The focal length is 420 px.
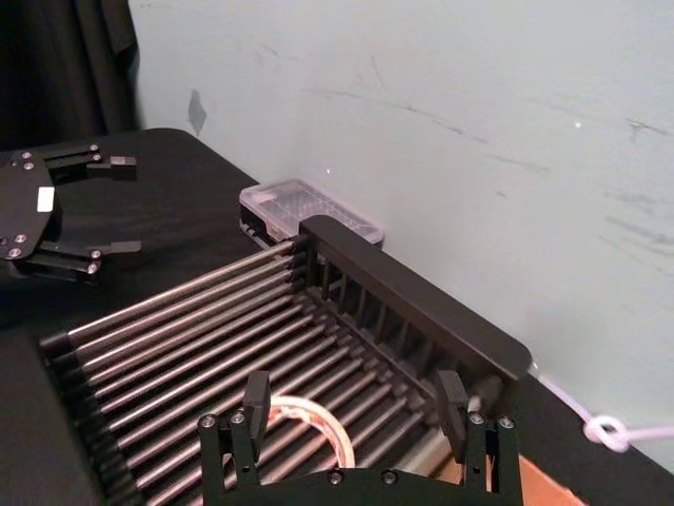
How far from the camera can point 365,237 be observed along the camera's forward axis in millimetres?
425

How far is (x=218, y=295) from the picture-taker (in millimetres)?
332

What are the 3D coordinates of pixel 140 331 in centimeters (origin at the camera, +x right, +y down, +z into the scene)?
(-14.4, 5.3, 29.9)

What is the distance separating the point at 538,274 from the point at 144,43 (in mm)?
807

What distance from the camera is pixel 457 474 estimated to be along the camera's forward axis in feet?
0.82

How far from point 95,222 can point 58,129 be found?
0.51 m

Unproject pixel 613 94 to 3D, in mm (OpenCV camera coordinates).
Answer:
(164, -99, 246)

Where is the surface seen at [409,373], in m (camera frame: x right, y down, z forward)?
(0.055, 0.091, 0.327)

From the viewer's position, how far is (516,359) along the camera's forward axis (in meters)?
0.26

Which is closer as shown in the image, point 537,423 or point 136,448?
point 136,448

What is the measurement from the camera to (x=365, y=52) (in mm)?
380

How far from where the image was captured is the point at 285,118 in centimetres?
51.3

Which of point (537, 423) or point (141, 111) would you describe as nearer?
point (537, 423)

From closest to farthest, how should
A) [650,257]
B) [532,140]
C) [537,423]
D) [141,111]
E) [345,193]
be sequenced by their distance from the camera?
1. [650,257]
2. [532,140]
3. [537,423]
4. [345,193]
5. [141,111]

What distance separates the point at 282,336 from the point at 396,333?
0.321ft

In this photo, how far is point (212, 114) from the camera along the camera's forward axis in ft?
2.18

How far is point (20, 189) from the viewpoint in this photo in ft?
0.89

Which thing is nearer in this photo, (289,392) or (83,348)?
(83,348)

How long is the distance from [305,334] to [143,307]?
133 mm

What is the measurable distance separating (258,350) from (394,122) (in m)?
0.24

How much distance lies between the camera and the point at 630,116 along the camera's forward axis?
243 mm

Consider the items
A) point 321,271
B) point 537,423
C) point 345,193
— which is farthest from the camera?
point 345,193

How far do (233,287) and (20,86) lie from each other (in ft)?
2.52
